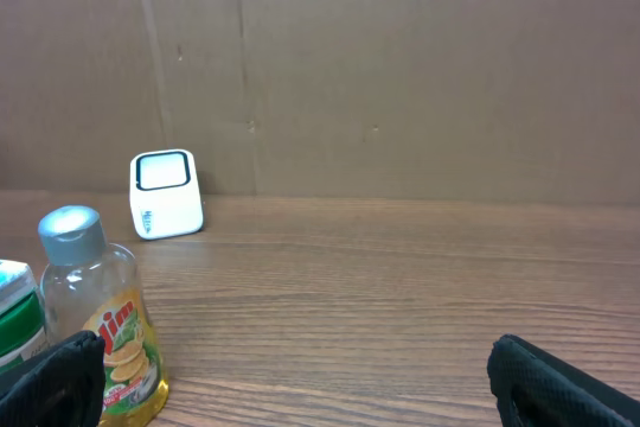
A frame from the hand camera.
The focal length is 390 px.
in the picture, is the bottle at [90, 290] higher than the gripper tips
Yes
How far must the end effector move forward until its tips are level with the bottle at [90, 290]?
Approximately 11.4 centimeters
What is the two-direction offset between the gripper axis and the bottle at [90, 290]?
Left: 12.9 centimeters, down: 6.5 centimeters
